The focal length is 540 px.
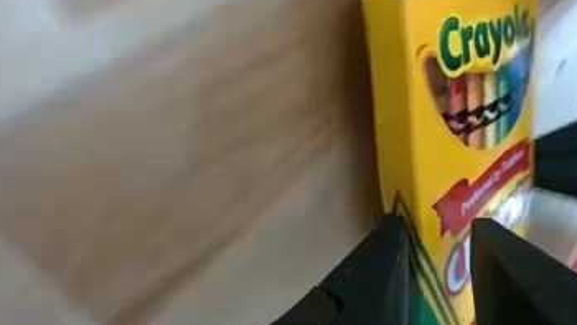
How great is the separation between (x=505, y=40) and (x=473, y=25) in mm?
13

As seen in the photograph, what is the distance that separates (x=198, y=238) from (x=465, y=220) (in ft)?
0.176

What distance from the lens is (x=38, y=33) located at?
7.8cm

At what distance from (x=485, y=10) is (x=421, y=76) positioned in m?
0.023

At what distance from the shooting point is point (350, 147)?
12.0 cm

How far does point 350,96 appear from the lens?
4.57 inches

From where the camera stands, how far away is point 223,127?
101 millimetres

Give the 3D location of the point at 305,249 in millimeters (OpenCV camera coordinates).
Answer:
(4, 19, 121)

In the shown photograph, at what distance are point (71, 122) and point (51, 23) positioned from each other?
14 mm

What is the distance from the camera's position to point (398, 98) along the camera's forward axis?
0.303 feet

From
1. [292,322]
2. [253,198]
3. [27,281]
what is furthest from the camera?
[253,198]

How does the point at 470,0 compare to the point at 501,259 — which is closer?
the point at 501,259

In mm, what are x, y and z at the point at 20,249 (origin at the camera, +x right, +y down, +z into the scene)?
(-37, 12, 84)

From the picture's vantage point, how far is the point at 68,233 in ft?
0.289

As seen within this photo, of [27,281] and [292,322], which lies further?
[27,281]

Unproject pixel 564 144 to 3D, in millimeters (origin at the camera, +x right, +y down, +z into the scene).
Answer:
(76, -5, 136)

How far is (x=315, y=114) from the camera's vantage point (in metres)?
0.113

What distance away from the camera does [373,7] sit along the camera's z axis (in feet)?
0.307

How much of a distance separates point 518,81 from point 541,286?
0.060 m

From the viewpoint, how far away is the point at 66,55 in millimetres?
81

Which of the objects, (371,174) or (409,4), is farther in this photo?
(371,174)

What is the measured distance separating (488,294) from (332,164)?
48 millimetres

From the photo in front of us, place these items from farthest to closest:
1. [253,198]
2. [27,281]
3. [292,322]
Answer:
[253,198]
[27,281]
[292,322]
